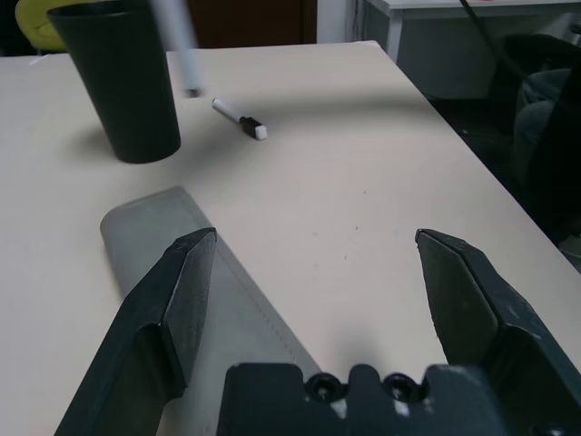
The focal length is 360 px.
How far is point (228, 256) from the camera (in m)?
0.190
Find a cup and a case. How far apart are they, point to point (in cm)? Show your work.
Cup: at (123, 83), depth ≈ 26.4 cm
Case: at (154, 236), depth ≈ 19.8 cm
Offset in the image plane ≈ 12.3 cm
Depth offset = 26.4 - 19.8 = 6.6 cm
Straight-line distance = √(offset in the image plane² + depth offset²) = √(12.3² + 6.6²) = 14.0 cm
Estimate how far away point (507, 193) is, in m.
0.256
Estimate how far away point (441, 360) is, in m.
0.161
